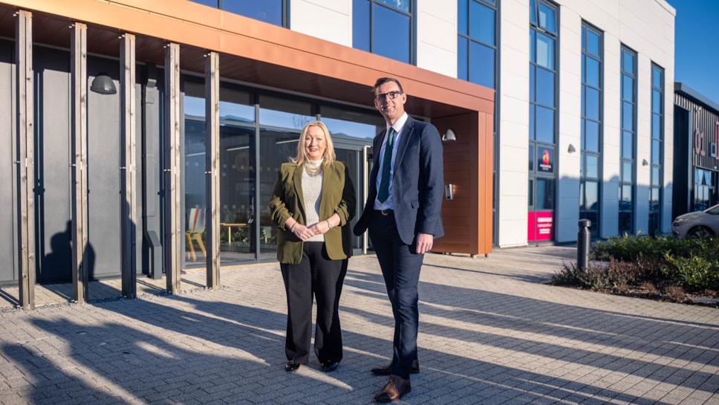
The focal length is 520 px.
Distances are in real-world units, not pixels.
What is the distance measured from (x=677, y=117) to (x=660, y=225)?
236 inches

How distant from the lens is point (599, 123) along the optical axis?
18.6 meters

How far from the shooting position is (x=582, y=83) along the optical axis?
17.7 m

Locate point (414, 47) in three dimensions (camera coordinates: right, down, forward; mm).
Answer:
(1236, -3497, 11695)

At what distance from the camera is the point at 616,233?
64.8 feet

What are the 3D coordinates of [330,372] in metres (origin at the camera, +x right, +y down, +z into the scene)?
(-0.21, 1.23, 3.73)

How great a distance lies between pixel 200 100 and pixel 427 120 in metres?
5.61

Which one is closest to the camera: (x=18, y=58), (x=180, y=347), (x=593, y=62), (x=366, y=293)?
(x=180, y=347)

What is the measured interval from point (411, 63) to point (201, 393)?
382 inches

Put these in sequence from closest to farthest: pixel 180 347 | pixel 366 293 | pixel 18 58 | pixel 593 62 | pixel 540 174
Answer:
pixel 180 347, pixel 18 58, pixel 366 293, pixel 540 174, pixel 593 62

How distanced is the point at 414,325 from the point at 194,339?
2.21m

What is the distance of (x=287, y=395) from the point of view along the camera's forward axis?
3.25m

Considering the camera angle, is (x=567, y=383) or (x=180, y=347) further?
(x=180, y=347)

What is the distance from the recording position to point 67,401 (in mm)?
3076

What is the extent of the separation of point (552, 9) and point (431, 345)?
1473 cm

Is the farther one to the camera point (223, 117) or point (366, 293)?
point (223, 117)

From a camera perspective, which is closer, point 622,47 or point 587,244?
point 587,244

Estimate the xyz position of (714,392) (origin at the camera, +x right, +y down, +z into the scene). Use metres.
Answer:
(2.34, 1.25, 3.41)

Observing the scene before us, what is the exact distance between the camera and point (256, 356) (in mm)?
4094

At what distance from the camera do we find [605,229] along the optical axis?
19031 mm

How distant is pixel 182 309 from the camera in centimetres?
573

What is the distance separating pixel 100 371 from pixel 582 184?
17069mm

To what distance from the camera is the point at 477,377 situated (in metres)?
3.66
